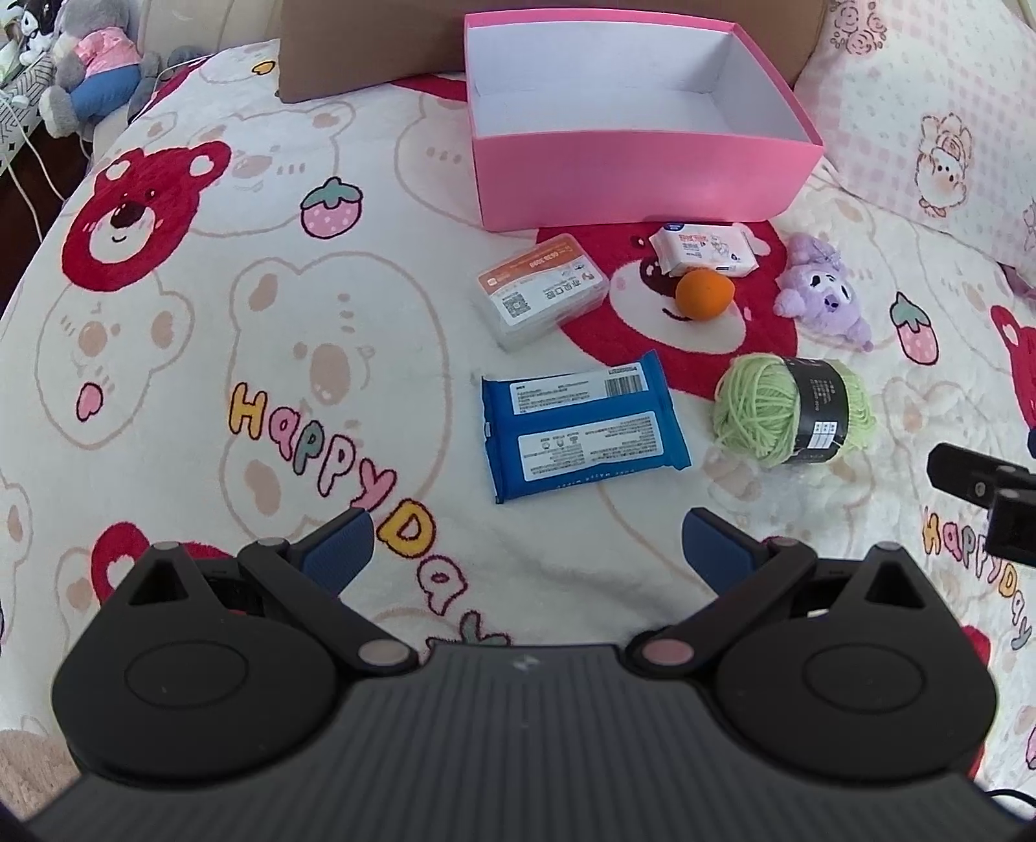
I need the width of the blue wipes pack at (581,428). About 7.0 centimetres.
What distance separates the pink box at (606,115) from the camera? It's about 42.6 centimetres away.
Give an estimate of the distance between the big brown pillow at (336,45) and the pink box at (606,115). roughly 30.0 centimetres
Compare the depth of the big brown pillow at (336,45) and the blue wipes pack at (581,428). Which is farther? The big brown pillow, by depth.
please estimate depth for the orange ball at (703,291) 34.0 centimetres or so.
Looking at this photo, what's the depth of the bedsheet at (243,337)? 33.8 centimetres from the camera.
